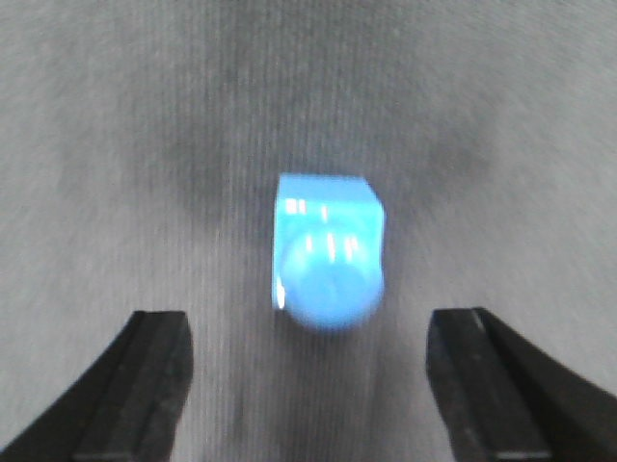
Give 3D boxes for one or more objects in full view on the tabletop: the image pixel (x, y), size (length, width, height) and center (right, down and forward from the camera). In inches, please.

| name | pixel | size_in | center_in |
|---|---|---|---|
| blue plastic block | [328, 273] | [1.2, 1.1, 2.1] | [0.2, 0.1, 5.7] |

